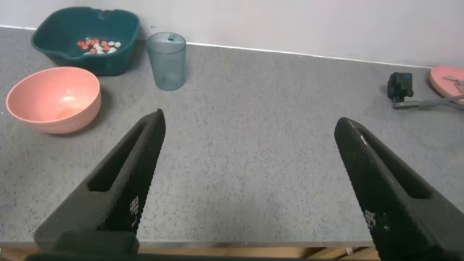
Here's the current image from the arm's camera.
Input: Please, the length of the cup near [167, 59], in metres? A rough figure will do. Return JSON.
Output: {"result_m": 0.13}
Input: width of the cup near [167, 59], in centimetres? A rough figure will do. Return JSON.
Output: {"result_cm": 7}
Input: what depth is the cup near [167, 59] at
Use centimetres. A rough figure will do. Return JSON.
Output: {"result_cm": 49}
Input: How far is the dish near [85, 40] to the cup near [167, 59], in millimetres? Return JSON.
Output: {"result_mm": 309}
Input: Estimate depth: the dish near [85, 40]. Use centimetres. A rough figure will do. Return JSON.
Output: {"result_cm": 63}
